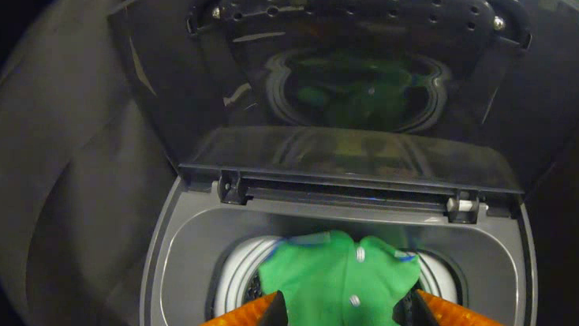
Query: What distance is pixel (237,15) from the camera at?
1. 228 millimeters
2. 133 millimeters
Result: 2
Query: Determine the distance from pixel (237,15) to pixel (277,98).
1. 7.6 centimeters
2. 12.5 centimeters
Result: 1
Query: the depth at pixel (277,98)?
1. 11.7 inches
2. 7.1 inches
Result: 2
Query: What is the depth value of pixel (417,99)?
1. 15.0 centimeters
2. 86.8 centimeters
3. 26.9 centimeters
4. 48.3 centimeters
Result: 1
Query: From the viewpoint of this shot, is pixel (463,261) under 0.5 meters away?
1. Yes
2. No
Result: 1
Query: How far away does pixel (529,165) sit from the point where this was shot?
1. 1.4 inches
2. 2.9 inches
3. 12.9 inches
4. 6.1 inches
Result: 4
